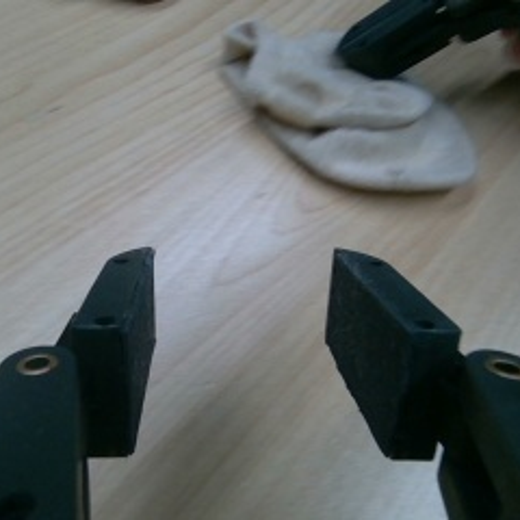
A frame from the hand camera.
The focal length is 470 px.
Quick question, how long is the beige sock located at (365, 128)? 12.1 cm
